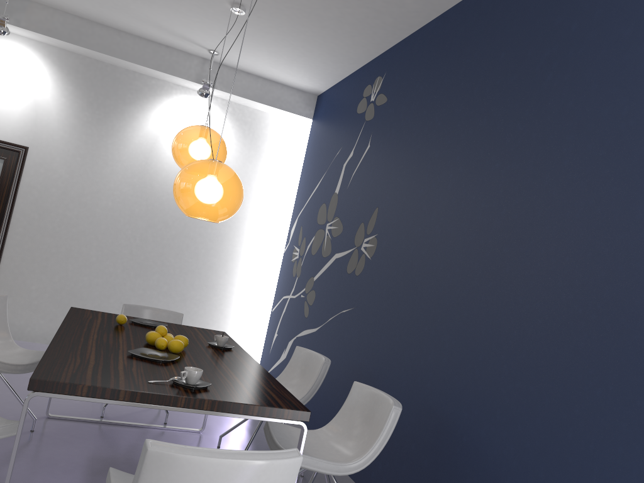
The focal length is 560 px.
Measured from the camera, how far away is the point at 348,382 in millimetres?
4343

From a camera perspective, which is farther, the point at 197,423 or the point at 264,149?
the point at 264,149

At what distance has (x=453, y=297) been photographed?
10.8 ft

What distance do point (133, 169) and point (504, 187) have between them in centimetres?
461

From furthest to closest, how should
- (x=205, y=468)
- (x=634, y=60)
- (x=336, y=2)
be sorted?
(x=336, y=2) > (x=634, y=60) > (x=205, y=468)

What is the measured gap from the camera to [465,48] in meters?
3.80

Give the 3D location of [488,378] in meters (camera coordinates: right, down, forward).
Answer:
(0.85, 0.70, 2.87)

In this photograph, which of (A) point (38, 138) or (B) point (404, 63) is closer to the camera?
(B) point (404, 63)

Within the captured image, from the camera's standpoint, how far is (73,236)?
6.19 m

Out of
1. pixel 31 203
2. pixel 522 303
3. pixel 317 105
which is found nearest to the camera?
pixel 522 303

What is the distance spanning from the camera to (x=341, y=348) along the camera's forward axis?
4604mm

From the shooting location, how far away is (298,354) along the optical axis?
4.24 metres

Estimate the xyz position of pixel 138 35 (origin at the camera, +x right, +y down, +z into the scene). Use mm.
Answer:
(-2002, -2242, 6070)

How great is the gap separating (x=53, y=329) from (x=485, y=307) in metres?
4.99

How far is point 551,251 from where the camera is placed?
8.70 feet

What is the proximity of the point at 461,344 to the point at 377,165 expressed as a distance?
2.05 meters

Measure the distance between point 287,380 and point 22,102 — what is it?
14.1 feet

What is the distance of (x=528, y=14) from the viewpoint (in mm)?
3223

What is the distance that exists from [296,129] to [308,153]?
0.56 meters

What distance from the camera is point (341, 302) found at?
15.8ft

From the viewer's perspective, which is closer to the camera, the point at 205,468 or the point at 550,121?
the point at 205,468

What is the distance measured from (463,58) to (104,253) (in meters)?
4.47

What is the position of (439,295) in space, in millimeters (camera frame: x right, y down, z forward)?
(724, 336, 3444)
